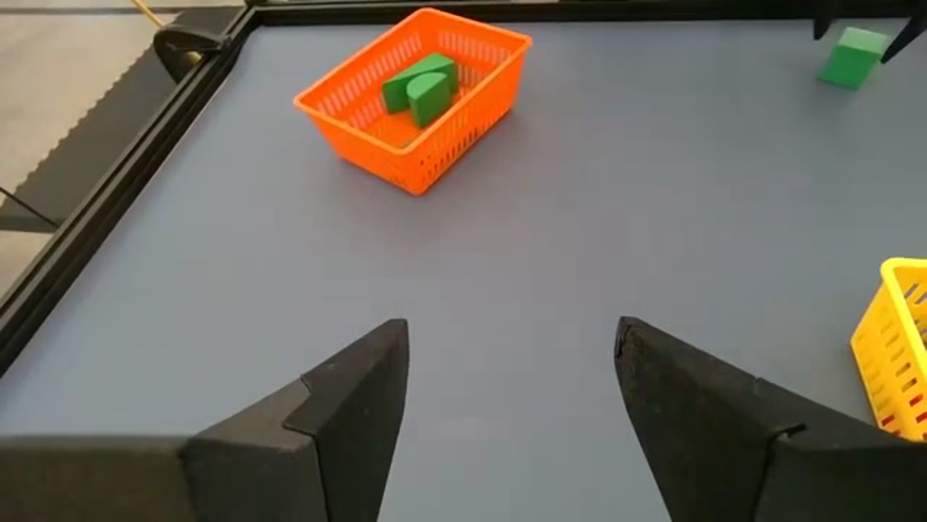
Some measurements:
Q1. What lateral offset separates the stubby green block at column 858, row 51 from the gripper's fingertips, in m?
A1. 0.281 metres right

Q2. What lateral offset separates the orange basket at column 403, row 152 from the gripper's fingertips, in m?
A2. 0.052 metres left

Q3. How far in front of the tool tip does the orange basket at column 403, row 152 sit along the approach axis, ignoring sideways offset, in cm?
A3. 20.7 centimetres

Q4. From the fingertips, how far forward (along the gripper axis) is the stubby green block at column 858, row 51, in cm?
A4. 28.6 centimetres

